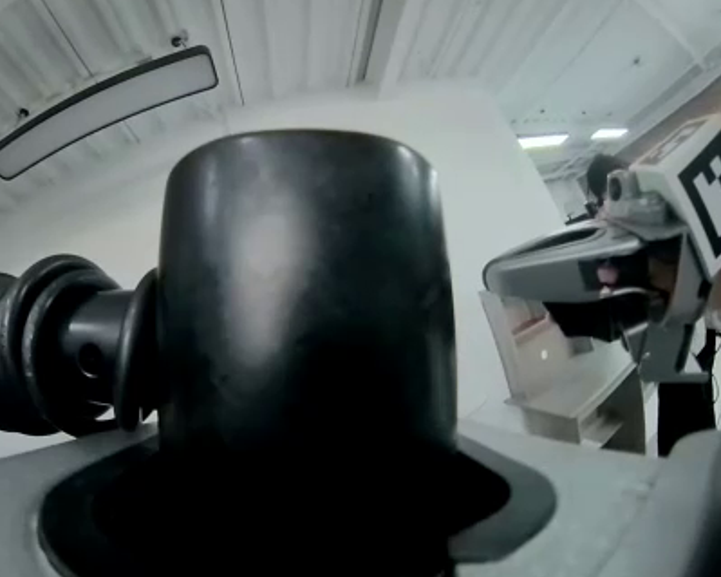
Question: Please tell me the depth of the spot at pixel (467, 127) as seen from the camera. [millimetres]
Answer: 1749 mm

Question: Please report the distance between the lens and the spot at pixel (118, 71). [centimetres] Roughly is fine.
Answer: 80 cm

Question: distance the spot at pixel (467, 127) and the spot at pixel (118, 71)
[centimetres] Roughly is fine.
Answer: 216 cm

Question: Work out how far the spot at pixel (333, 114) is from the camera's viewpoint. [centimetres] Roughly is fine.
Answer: 155 cm

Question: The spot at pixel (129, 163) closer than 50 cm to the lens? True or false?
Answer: false

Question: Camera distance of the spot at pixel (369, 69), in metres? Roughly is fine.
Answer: 1.57 m

